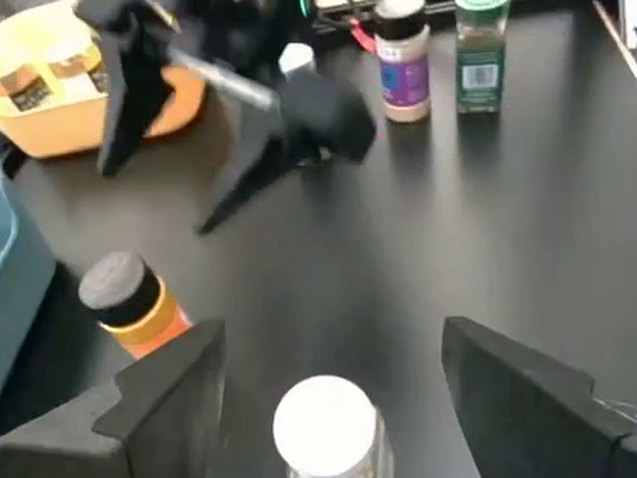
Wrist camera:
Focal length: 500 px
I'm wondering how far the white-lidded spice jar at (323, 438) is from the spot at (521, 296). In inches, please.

~8.3 in

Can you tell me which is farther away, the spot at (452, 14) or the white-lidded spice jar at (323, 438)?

The spot at (452, 14)

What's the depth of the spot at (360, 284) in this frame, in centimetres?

~39.4 cm

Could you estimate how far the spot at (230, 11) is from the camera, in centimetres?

~23.6 cm

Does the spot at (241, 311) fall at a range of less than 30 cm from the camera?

No

